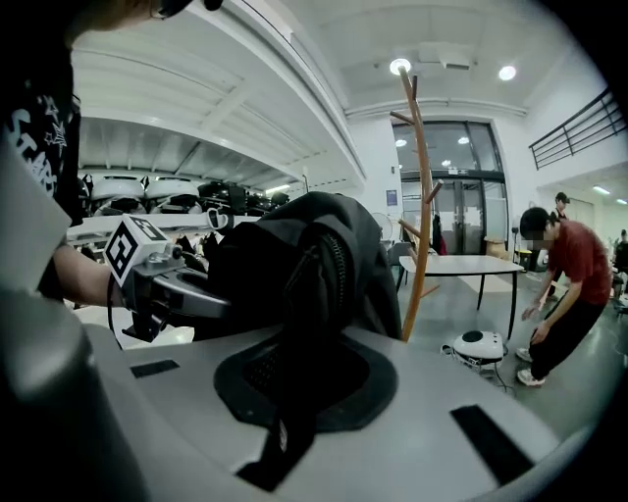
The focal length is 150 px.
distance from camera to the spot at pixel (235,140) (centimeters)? approx. 180.6 centimeters
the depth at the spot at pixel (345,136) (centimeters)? approx. 219.9 centimeters
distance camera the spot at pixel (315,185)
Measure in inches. approx. 184.1 inches
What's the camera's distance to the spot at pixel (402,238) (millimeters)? approx. 3853 millimeters
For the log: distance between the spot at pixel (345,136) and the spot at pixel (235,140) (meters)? approx. 1.809 meters
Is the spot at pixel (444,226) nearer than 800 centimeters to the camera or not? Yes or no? yes
